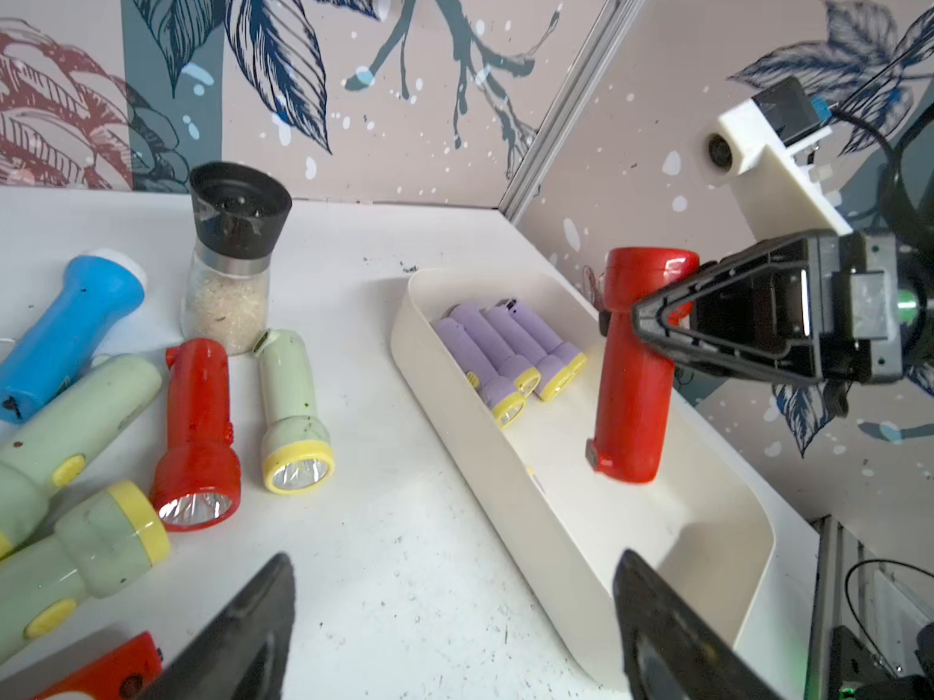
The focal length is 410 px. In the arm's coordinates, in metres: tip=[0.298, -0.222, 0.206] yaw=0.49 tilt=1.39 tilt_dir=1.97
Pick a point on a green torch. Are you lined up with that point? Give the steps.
Green torch: at (115, 529)
Spot straight below the gripper: below the image
Error right in the image: about -0.108 m
Error up in the image: about 0.054 m
Image right, in the arm's axes = (cos(yaw), sin(yaw)) = (cos(0.49), sin(0.49)) = (0.882, 0.471)
Image up, in the arm's axes = (-sin(yaw), cos(yaw)) = (-0.471, 0.882)
Move = error right * image right + error up * image up = -0.108 * (0.882, 0.471) + 0.054 * (-0.471, 0.882) = (-0.121, -0.003) m
Goal = tip + move = (0.298, -0.222) + (-0.121, -0.003) = (0.177, -0.225) m
Distance to move = sqrt((-0.121)^2 + (-0.003)^2) = 0.121 m
Lined up (within 0.02 m)? 0.121 >= 0.02, so no
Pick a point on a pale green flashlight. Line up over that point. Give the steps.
Pale green flashlight: at (295, 442)
Spot straight below the gripper: below the image
Error right in the image: about -0.044 m
Error up in the image: about 0.123 m
Image right, in the arm's axes = (cos(yaw), sin(yaw)) = (cos(0.49), sin(0.49)) = (0.882, 0.471)
Image up, in the arm's axes = (-sin(yaw), cos(yaw)) = (-0.471, 0.882)
Move = error right * image right + error up * image up = -0.044 * (0.882, 0.471) + 0.123 * (-0.471, 0.882) = (-0.097, 0.088) m
Goal = tip + move = (0.298, -0.222) + (-0.097, 0.088) = (0.201, -0.134) m
Distance to move = sqrt((-0.097)^2 + 0.088^2) = 0.131 m
Lined up already (within 0.02 m)? 0.131 >= 0.02, so no
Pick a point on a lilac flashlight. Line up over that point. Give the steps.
Lilac flashlight: at (504, 401)
Spot straight below the gripper: below the image
Error right in the image: about 0.119 m
Error up in the image: about 0.217 m
Image right, in the arm's axes = (cos(yaw), sin(yaw)) = (cos(0.49), sin(0.49)) = (0.882, 0.471)
Image up, in the arm's axes = (-sin(yaw), cos(yaw)) = (-0.471, 0.882)
Move = error right * image right + error up * image up = 0.119 * (0.882, 0.471) + 0.217 * (-0.471, 0.882) = (0.003, 0.247) m
Goal = tip + move = (0.298, -0.222) + (0.003, 0.247) = (0.301, 0.025) m
Distance to move = sqrt(0.003^2 + 0.247^2) = 0.247 m
Lined up already (within 0.02 m)? 0.247 >= 0.02, so no
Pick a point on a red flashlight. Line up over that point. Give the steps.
Red flashlight: at (196, 492)
Spot straight below the gripper: below the image
Error right in the image: about -0.084 m
Error up in the image: about 0.080 m
Image right, in the arm's axes = (cos(yaw), sin(yaw)) = (cos(0.49), sin(0.49)) = (0.882, 0.471)
Image up, in the arm's axes = (-sin(yaw), cos(yaw)) = (-0.471, 0.882)
Move = error right * image right + error up * image up = -0.084 * (0.882, 0.471) + 0.080 * (-0.471, 0.882) = (-0.112, 0.031) m
Goal = tip + move = (0.298, -0.222) + (-0.112, 0.031) = (0.186, -0.191) m
Distance to move = sqrt((-0.112)^2 + 0.031^2) = 0.116 m
Lined up already (within 0.02 m)? 0.116 >= 0.02, so no
